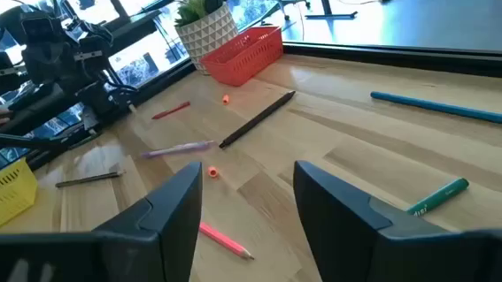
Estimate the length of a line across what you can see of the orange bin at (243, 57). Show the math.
Real size ≈ 15.9 cm
Edge pixels: (212, 77), (280, 33)
Size in pixels = sqrt((280 - 212)^2 + (77 - 33)^2) = 81 px
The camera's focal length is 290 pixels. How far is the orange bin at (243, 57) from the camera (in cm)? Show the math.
Depth = focal length * real size / size in pixels = 290 * 15.9 / 81 = 56.9 cm
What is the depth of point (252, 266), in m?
0.239
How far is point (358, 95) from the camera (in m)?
0.370
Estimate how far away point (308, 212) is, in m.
0.091
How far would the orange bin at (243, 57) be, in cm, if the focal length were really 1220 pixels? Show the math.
Depth = focal length * real size / size in pixels = 1220 * 15.9 / 81 = 239.5 cm
